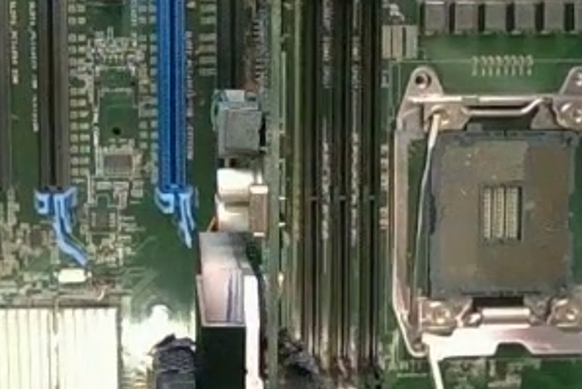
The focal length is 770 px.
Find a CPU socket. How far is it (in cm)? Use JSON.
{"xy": [498, 176], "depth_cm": 26.9}
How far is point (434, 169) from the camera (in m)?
0.269
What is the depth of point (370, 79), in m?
0.266
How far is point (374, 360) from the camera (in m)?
0.273
